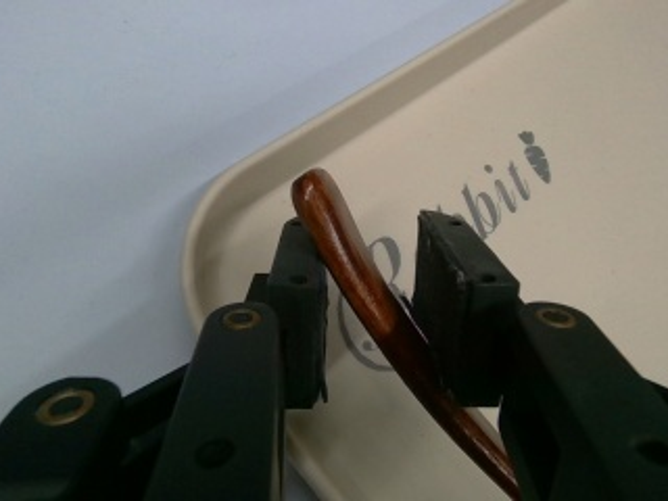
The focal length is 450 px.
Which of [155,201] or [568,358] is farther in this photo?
[155,201]

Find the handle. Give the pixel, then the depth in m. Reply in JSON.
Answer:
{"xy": [343, 245], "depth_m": 0.088}

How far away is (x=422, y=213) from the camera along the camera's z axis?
101 mm

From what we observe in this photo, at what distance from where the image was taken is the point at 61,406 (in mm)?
60

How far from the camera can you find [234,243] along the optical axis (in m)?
0.12

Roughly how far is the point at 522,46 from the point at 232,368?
0.17m

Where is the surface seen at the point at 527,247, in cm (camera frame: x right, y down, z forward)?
(6.1, -0.1, 14.2)

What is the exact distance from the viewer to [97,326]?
0.11 m

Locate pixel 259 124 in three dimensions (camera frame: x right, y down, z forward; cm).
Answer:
(-2.2, -3.7, 13.4)

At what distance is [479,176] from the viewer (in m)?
0.14

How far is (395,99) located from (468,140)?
0.094 ft

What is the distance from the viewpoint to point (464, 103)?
0.15 m

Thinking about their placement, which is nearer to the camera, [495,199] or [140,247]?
[140,247]

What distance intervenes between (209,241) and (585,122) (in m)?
0.14

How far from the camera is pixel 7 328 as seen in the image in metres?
0.10

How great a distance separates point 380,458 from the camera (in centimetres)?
11.0

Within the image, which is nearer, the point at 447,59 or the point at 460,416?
the point at 460,416

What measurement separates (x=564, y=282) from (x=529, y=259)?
1.4 centimetres
